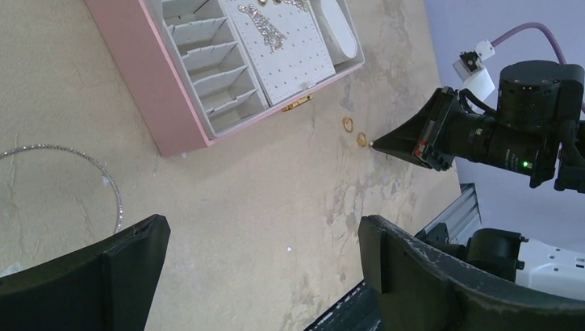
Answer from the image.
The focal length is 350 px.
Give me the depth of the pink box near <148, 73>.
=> 25.4 centimetres.
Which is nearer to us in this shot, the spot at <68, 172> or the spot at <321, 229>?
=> The spot at <68, 172>.
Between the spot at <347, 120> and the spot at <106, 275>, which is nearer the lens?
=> The spot at <106, 275>.
